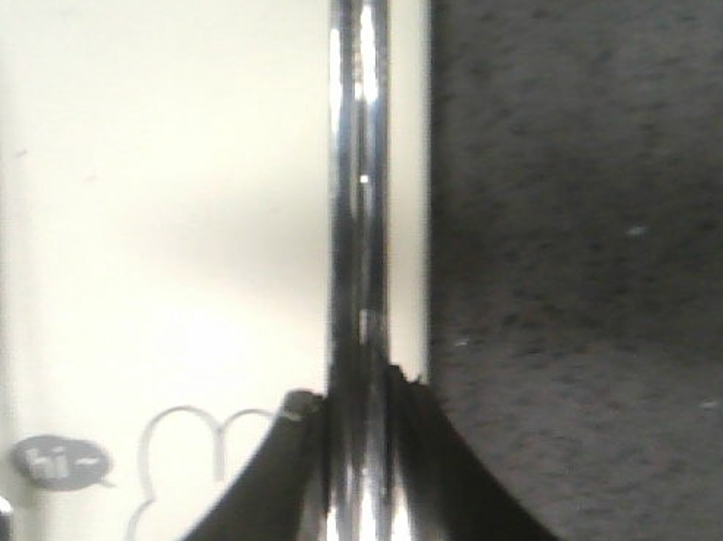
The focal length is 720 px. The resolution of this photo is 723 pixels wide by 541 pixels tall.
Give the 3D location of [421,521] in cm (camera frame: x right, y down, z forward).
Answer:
(0.7, 2.9, 8.6)

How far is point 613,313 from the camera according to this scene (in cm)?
21.5

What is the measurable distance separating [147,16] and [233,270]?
0.258 ft

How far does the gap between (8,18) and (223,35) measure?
2.54 inches

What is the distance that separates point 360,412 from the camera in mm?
118

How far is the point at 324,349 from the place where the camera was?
0.22m

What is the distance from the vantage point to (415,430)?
0.10 meters

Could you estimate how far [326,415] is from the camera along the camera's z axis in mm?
105

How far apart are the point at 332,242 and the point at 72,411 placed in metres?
0.14

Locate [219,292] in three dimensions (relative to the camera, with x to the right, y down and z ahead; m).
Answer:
(-0.043, 0.007, 0.218)

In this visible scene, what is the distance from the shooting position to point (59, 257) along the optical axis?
0.22 m

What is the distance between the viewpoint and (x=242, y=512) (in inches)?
3.13

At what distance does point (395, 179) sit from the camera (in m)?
0.21

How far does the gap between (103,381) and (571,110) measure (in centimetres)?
16.2

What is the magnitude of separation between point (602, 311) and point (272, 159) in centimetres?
10.7

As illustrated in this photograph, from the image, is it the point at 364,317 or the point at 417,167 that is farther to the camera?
the point at 417,167

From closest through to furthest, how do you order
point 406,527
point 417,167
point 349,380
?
point 406,527
point 349,380
point 417,167

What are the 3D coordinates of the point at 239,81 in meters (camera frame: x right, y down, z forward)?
(-0.036, -0.056, 0.210)

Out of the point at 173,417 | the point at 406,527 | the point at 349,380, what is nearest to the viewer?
the point at 406,527

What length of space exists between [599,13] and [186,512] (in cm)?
19.3

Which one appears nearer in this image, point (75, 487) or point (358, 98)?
point (358, 98)

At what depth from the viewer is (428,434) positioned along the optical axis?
0.315 ft

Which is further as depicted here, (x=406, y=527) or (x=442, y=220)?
(x=442, y=220)
